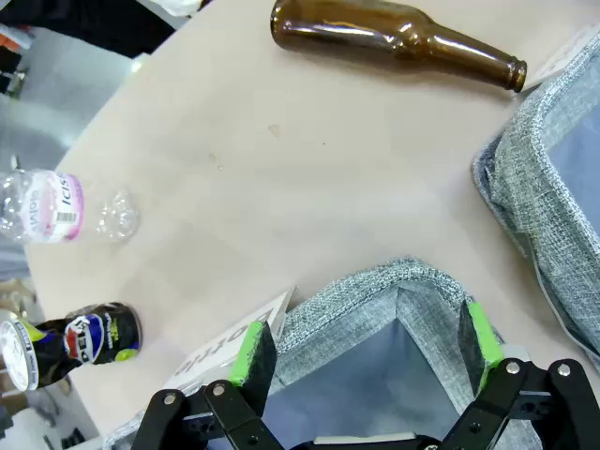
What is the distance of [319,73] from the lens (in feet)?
0.872

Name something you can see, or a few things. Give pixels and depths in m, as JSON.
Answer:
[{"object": "dark can", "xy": [89, 337], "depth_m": 0.239}]

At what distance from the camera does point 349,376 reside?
231 mm

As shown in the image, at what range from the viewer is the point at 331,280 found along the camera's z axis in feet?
0.812

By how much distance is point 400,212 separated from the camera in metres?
0.238

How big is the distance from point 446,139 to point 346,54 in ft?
0.321

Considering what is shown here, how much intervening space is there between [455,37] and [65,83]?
246.3 cm

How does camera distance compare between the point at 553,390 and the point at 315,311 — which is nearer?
the point at 553,390

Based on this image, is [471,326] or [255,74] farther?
[255,74]

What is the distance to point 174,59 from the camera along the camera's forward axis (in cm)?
31.4

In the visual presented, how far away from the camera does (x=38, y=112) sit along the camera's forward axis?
6.012ft

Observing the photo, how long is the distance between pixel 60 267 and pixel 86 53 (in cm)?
216.1

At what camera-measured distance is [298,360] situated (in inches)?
9.41

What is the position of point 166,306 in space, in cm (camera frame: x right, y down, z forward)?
(-12.1, 6.9, 28.7)

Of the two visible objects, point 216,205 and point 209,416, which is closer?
point 209,416

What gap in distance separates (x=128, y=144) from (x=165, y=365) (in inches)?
8.87

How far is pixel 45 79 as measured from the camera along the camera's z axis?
1.879 metres

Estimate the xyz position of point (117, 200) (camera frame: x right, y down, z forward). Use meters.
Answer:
(-0.185, -0.030, 0.309)
